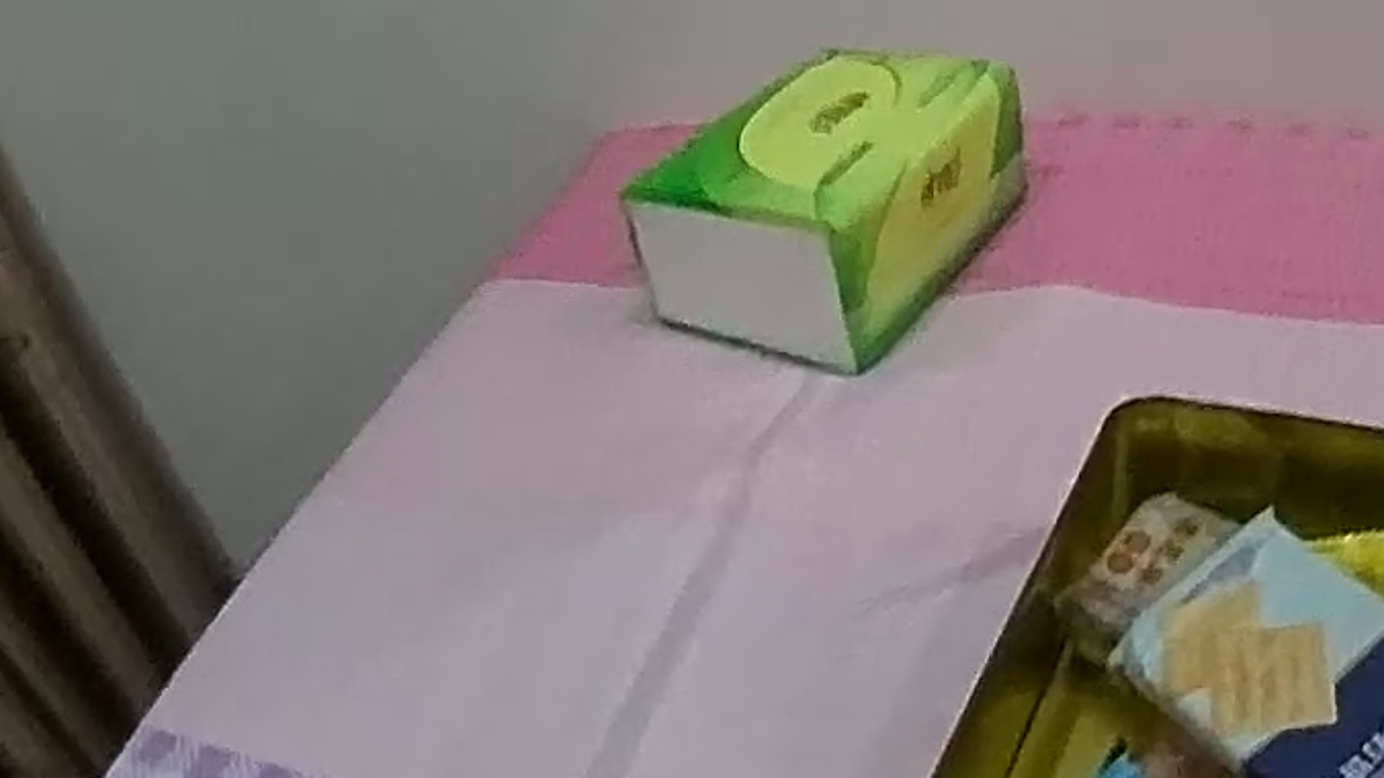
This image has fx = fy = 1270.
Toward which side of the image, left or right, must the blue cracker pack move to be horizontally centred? left
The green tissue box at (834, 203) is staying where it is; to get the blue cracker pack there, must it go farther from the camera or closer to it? farther
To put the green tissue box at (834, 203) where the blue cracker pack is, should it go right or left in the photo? right
